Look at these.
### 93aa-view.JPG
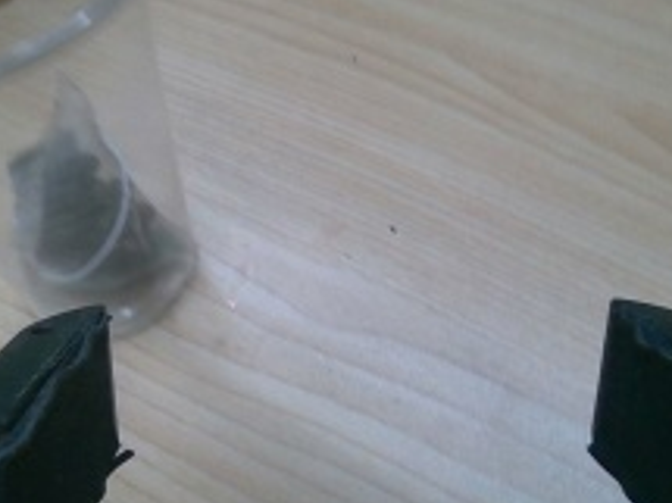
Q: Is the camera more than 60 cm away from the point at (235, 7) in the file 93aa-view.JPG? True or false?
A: False.
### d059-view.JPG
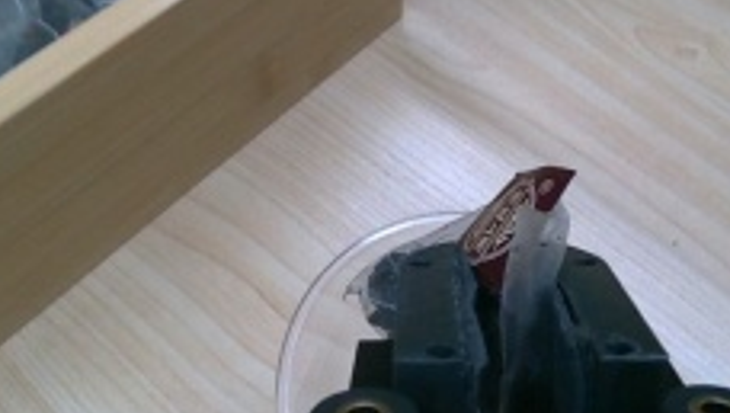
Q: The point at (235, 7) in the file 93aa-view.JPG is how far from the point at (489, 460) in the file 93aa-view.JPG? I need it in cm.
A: 19.2
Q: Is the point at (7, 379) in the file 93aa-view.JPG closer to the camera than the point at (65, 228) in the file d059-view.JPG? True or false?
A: True.
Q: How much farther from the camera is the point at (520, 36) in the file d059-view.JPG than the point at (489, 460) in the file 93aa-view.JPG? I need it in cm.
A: 12.9
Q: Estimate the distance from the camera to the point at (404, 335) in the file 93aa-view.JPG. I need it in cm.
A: 17.8
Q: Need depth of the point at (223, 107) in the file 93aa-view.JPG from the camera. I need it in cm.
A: 23.1
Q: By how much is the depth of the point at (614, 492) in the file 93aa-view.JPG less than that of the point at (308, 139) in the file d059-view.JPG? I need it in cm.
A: 11.4
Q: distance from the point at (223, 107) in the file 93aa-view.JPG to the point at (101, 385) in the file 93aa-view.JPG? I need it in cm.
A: 15.6
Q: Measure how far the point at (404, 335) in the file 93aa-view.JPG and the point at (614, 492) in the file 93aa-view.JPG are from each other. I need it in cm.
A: 6.0
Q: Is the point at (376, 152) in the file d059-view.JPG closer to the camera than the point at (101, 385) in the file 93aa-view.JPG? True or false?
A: False.
